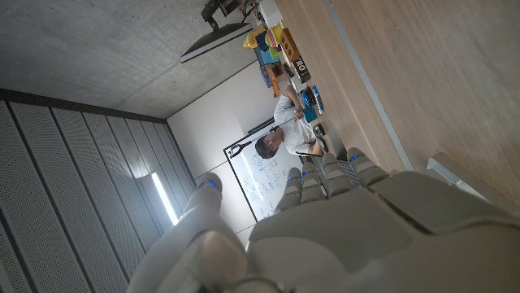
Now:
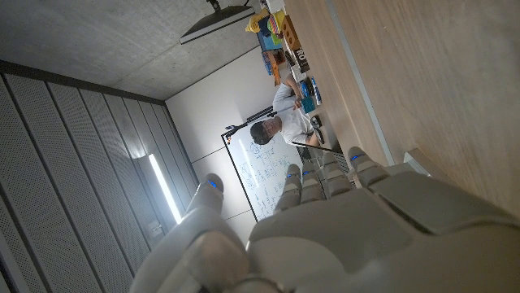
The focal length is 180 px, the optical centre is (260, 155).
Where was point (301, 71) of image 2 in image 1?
[302, 81]
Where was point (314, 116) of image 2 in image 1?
[317, 125]
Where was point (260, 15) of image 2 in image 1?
[257, 31]
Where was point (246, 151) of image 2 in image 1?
[249, 164]
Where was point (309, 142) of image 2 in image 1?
[312, 151]
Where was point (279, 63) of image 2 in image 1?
[277, 75]
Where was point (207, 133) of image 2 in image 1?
[209, 148]
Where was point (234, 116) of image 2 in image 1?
[235, 130]
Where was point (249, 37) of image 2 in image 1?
[246, 53]
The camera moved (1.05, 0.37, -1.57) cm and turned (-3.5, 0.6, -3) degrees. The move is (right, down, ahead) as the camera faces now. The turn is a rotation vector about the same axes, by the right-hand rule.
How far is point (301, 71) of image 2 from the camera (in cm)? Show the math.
In image 1: (302, 81)
Lens distortion: small, but non-square pixels can throw off triangulation
Estimated depth ≈ 71.4 cm
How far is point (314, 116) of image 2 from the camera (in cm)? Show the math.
In image 1: (317, 125)
Lens distortion: small
Corrected for the turn = (317, 125) rotated by (3.5, -0.6, 3) degrees = (317, 117)
Parallax in x = 317 - 314 = 3 px, too small to triangulate
Estimated depth ≈ 97.5 cm
